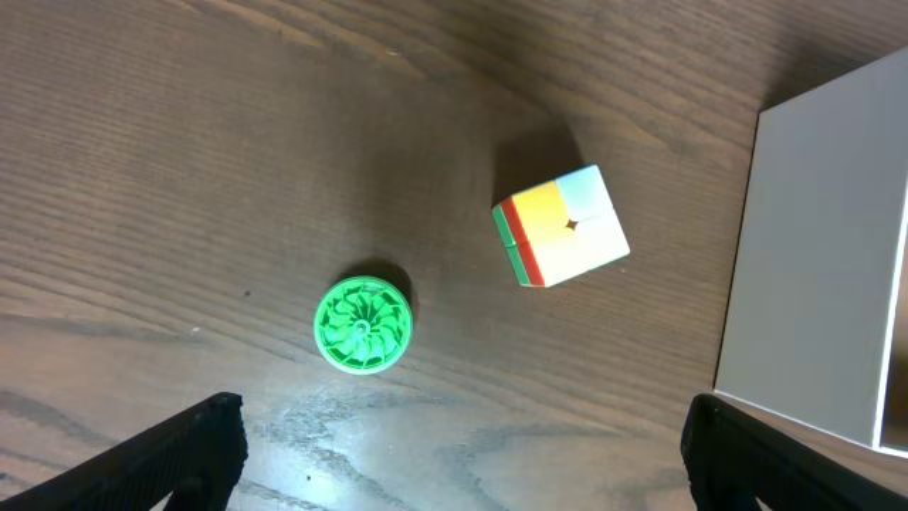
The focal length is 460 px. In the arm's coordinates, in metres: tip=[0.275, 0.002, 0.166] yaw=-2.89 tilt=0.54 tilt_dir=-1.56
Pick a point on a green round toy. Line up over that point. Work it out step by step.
Green round toy: at (363, 317)
Where the gripper would land: (412, 334)
Error right in the picture ~ -0.026 m
Error up in the picture ~ 0.011 m
Picture right, in the arm's axes = (cos(yaw), sin(yaw)) = (cos(-2.89), sin(-2.89)) = (-0.969, -0.249)
Picture up, in the arm's axes = (-sin(yaw), cos(yaw)) = (0.249, -0.969)
Move = error right * picture right + error up * picture up = -0.026 * (-0.969, -0.249) + 0.011 * (0.249, -0.969) = (0.028, -0.004) m
Target = tip + move = (0.275, 0.002) + (0.028, -0.004) = (0.303, -0.002) m
Distance to move = sqrt(0.028**2 + (-0.004)**2) = 0.028 m
Lined up before the move (within 0.02 m)? 0.028 >= 0.02, so no
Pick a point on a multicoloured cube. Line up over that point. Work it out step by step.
Multicoloured cube: at (556, 220)
Where the gripper would land: (412, 334)
Error right in the picture ~ 0.069 m
Error up in the picture ~ 0.061 m
Picture right, in the arm's axes = (cos(yaw), sin(yaw)) = (cos(-2.89), sin(-2.89)) = (-0.969, -0.249)
Picture up, in the arm's axes = (-sin(yaw), cos(yaw)) = (0.249, -0.969)
Move = error right * picture right + error up * picture up = 0.069 * (-0.969, -0.249) + 0.061 * (0.249, -0.969) = (-0.052, -0.076) m
Target = tip + move = (0.275, 0.002) + (-0.052, -0.076) = (0.223, -0.074) m
Distance to move = sqrt((-0.052)**2 + (-0.076)**2) = 0.092 m
Lined up before the move (within 0.02 m)? 0.092 >= 0.02, so no
